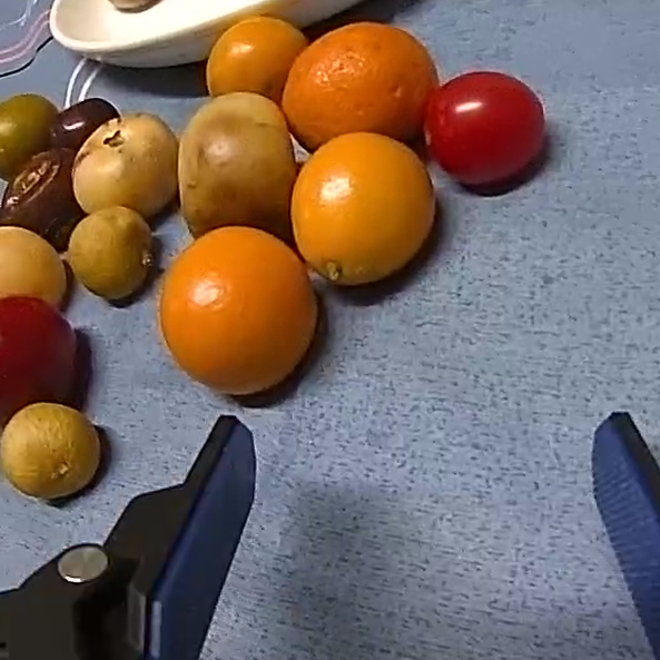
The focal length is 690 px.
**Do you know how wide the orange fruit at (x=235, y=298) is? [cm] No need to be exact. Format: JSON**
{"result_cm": 4}

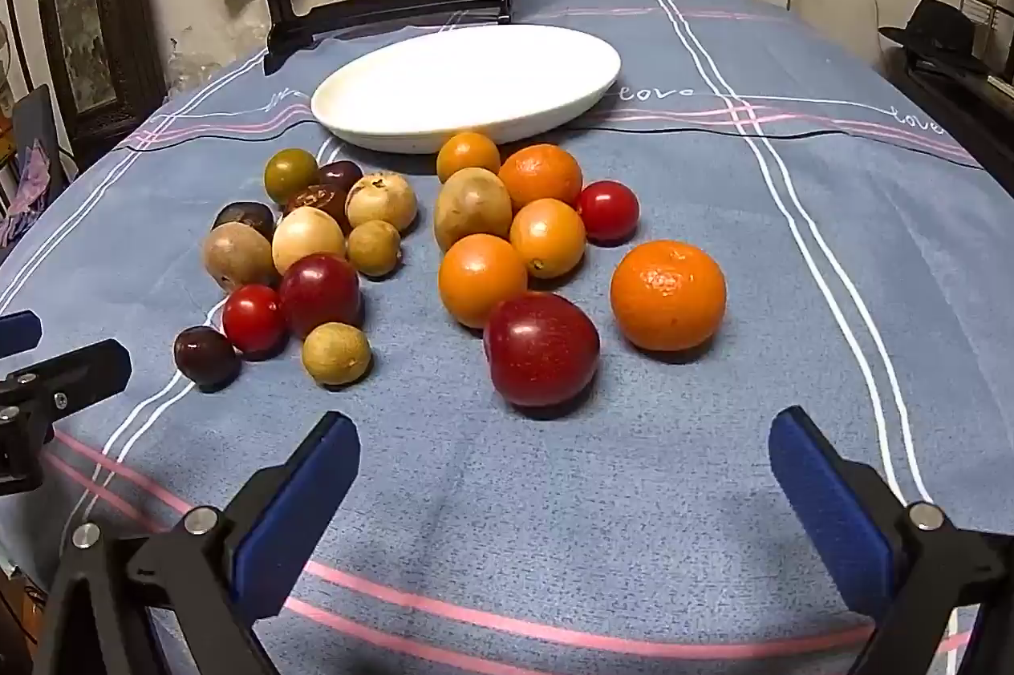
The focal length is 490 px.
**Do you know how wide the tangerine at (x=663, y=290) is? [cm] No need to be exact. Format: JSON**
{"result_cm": 4}

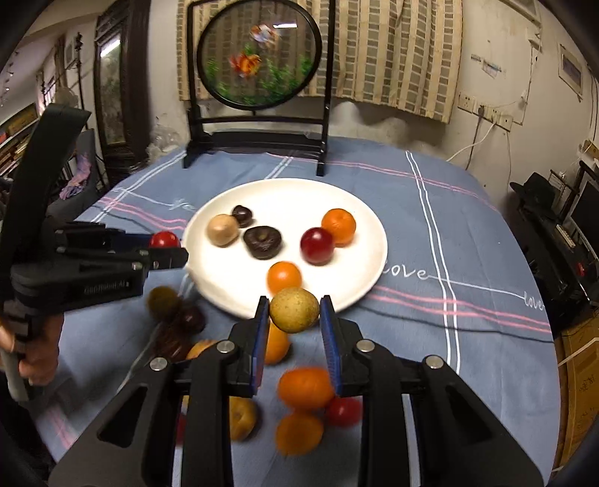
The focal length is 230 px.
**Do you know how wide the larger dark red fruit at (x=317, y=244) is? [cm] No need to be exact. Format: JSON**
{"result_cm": 4}

